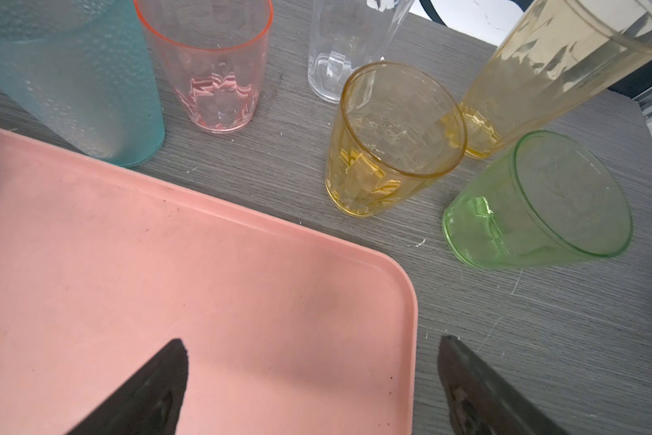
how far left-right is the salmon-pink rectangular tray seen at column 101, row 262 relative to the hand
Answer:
14.0 cm to the left
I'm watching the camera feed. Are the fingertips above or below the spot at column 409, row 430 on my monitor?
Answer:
above
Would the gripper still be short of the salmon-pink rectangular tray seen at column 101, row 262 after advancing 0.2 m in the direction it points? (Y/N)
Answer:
N
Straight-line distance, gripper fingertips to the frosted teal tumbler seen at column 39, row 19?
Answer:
22.6 cm
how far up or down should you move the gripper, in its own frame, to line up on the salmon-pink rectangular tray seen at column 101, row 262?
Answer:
3.4 cm down
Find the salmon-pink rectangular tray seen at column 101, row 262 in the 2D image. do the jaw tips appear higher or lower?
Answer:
lower
